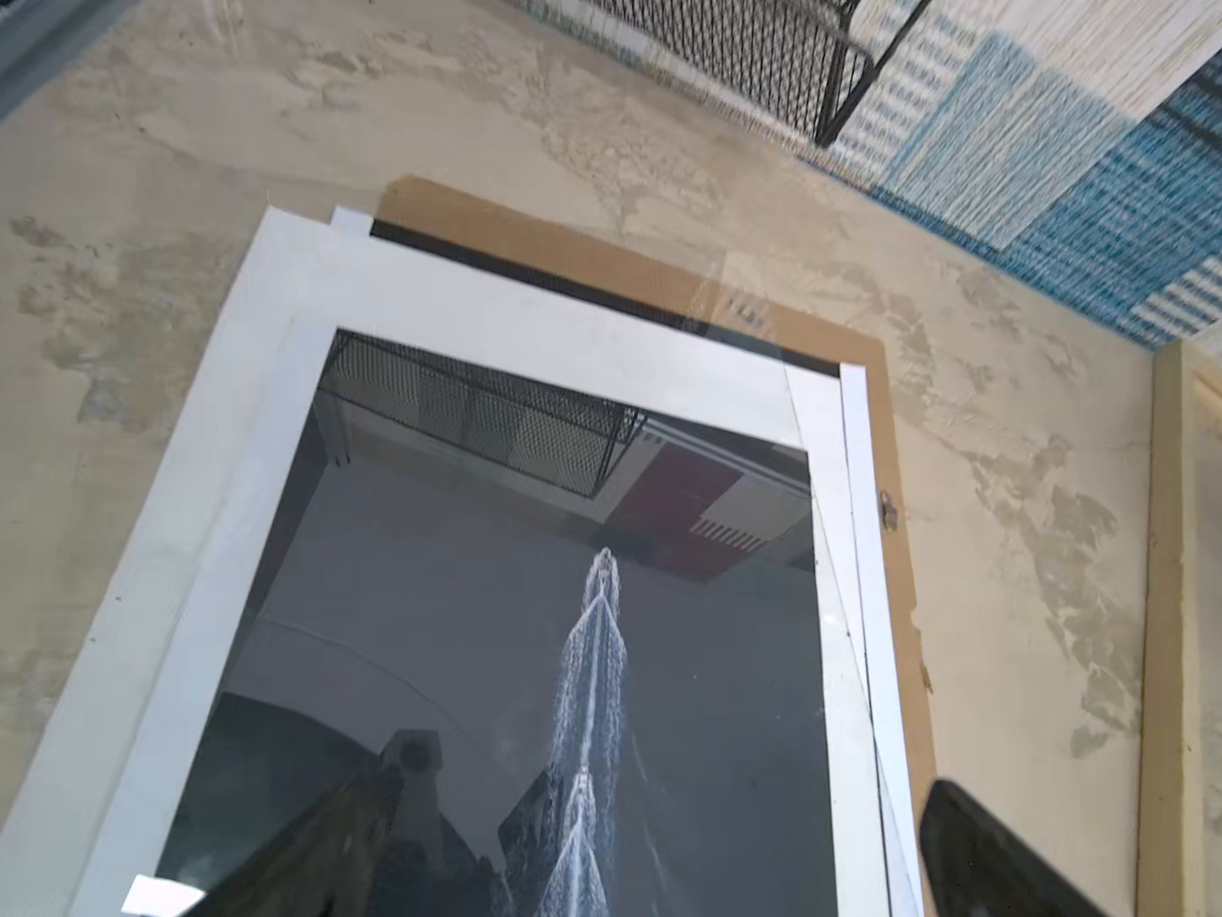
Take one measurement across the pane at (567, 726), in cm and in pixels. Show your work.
True size: about 23.9 cm
Edge pixels: (237, 639), (828, 795)
Size in the image = sqrt((828 - 237)^2 + (795 - 639)^2) = 611 px
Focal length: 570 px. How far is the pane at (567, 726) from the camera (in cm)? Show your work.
Depth = focal length * true size / size in the image = 570 * 23.9 / 611 = 22.3 cm
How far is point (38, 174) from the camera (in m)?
0.232
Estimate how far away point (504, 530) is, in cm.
24.2
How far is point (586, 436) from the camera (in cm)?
27.1
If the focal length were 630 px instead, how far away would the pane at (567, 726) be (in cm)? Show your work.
Depth = focal length * true size / size in the image = 630 * 23.9 / 611 = 24.6 cm
